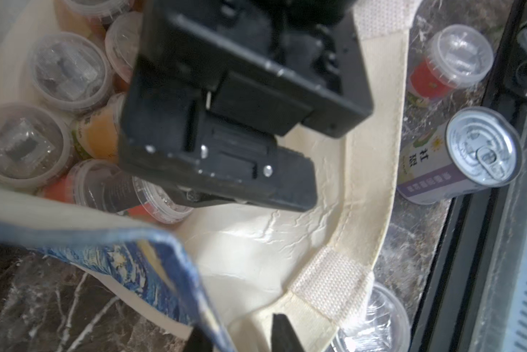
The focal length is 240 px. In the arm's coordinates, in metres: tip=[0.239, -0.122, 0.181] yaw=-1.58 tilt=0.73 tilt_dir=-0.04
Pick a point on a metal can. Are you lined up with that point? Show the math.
Metal can: at (465, 158)
Going straight down, the gripper lands at: (242, 326)
Offset right in the image ≈ 0.212 m
Offset up in the image ≈ 0.106 m
Image right, in the arm's axes = (cos(yaw), sin(yaw)) = (cos(-1.58), sin(-1.58)) = (-0.009, -1.000)
Image up, in the arm's axes = (-sin(yaw), cos(yaw)) = (1.000, -0.009)
Move = offset right × image right + offset up × image up = 0.212 × (-0.009, -1.000) + 0.106 × (1.000, -0.009) = (0.104, -0.213) m
Target = tip + move = (0.239, -0.122) + (0.104, -0.213) = (0.343, -0.335) m
Length of the move = √(0.104² + (-0.213)²) = 0.237 m
Lined up (within 0.02 m)? 0.237 ≥ 0.02, so no
